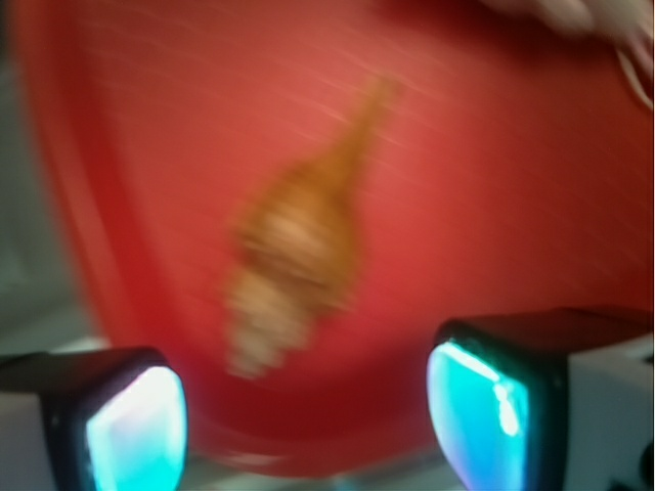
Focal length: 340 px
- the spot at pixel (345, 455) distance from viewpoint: 9.1 centimeters.
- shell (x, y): (297, 256)
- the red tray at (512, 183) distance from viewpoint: 10.2 centimeters.
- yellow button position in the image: Not visible.
